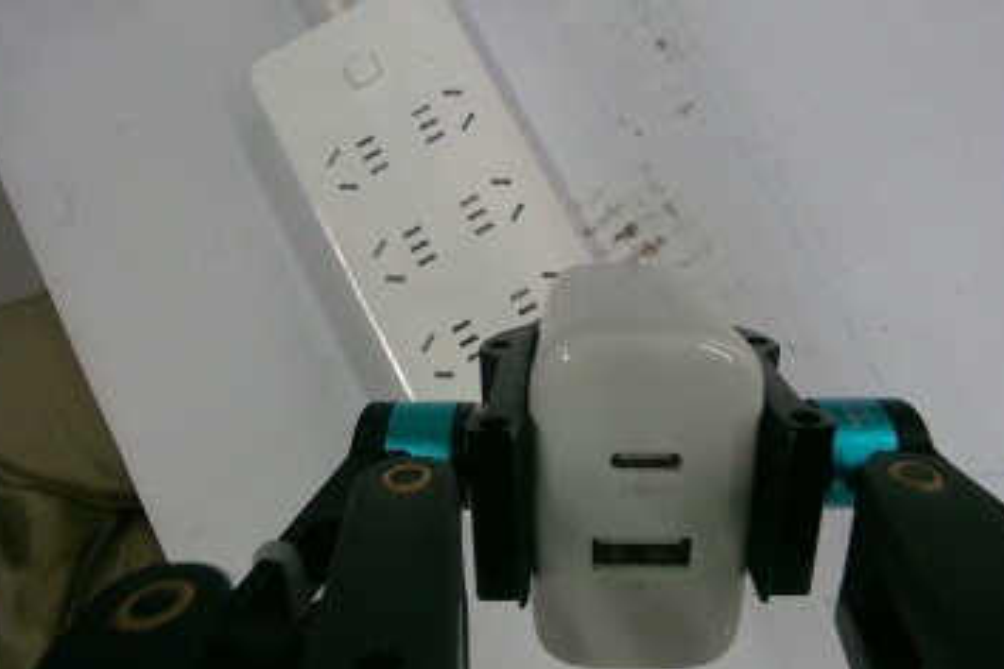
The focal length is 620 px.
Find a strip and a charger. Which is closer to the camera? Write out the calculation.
Strip: at (426, 214), depth ≈ 23.9 cm
Charger: at (645, 483), depth ≈ 8.1 cm
Compare the depths: 8.1 < 23.9
Answer: charger
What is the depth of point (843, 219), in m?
0.258
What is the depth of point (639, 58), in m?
0.269
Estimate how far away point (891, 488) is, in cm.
6.8
